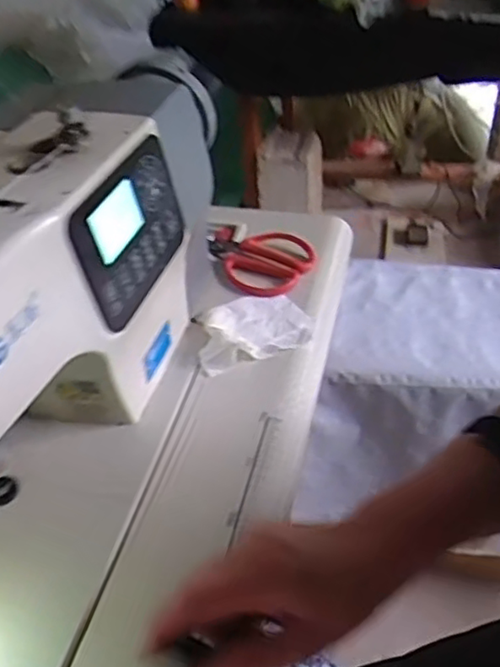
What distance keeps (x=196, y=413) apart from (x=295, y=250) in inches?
10.59

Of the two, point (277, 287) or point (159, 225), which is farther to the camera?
point (277, 287)

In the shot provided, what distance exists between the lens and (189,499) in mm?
508

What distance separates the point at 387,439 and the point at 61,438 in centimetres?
55.3

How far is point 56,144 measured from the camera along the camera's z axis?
1.590ft

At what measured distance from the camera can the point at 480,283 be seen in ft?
3.344

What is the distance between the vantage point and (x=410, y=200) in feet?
7.540

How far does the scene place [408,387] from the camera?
2.998ft

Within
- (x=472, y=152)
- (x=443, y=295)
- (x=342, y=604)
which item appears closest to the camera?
(x=342, y=604)

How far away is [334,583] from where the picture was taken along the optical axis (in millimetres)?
359

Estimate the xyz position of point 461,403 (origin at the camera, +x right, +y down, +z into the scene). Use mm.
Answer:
(296, 98, 895)

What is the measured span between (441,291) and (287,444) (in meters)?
0.564

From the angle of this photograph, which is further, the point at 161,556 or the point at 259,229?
the point at 259,229

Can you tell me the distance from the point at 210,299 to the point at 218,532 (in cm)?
28.4

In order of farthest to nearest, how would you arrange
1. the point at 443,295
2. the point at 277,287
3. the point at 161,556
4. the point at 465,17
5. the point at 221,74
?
the point at 221,74 → the point at 465,17 → the point at 443,295 → the point at 277,287 → the point at 161,556

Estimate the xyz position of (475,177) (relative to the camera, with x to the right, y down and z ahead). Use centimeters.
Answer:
(69.0, -47.8, 192.4)

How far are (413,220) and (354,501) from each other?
1217mm

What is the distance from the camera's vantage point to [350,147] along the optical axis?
2216 millimetres

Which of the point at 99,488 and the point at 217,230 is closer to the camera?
the point at 99,488

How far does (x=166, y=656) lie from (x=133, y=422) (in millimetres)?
258

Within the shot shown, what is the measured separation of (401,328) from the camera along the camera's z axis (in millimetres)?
967

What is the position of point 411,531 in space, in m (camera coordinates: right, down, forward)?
(0.099, 0.122, 0.399)

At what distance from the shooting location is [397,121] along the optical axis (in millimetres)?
2286
